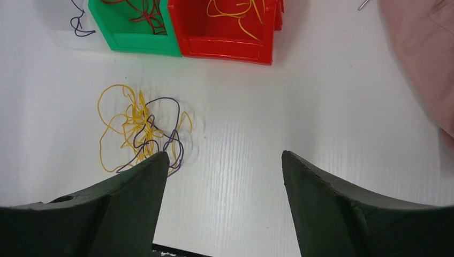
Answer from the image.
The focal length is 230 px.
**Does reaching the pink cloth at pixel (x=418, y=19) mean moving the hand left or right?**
Going by the photo, right.

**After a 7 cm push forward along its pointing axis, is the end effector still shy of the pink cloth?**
Yes.

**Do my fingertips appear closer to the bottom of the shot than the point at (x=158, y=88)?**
Yes.

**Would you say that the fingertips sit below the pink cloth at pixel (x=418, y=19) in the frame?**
Yes.

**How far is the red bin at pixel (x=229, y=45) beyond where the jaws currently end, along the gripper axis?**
16.6 cm.

